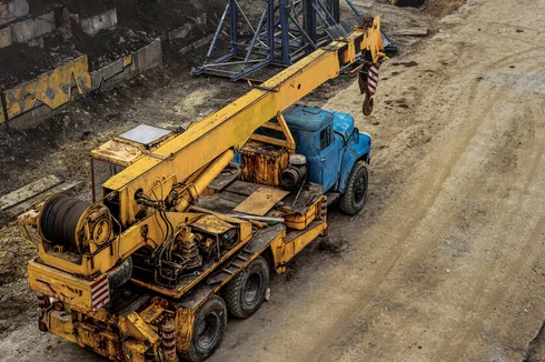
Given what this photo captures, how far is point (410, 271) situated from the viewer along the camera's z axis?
15153 mm

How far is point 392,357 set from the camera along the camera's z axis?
503 inches

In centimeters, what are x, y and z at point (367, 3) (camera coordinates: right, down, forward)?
(385, -718, 3137)

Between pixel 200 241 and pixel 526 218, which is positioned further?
pixel 526 218

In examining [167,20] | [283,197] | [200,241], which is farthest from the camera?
[167,20]

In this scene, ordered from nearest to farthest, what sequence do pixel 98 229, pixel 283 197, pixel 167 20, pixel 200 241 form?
1. pixel 98 229
2. pixel 200 241
3. pixel 283 197
4. pixel 167 20

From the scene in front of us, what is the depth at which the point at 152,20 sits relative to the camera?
2542 centimetres

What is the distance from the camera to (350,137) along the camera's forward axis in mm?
16623

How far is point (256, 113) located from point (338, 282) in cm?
361

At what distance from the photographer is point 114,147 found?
1244cm

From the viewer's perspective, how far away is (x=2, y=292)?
14.6 metres

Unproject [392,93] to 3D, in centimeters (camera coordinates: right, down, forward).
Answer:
(361, -264, 2350)

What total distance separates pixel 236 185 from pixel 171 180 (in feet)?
11.7

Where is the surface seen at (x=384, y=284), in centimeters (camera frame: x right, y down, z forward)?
(211, 196, 1474)

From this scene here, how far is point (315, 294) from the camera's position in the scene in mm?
14443

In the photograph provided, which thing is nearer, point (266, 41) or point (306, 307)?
point (306, 307)

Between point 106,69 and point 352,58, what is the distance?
29.7ft

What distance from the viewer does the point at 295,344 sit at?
13077mm

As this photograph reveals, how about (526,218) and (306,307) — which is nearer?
(306,307)

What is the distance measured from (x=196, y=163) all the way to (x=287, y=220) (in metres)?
3.00

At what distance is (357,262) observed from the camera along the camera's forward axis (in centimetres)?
1545

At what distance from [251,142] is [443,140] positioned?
275 inches

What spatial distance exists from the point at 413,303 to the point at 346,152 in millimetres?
3846
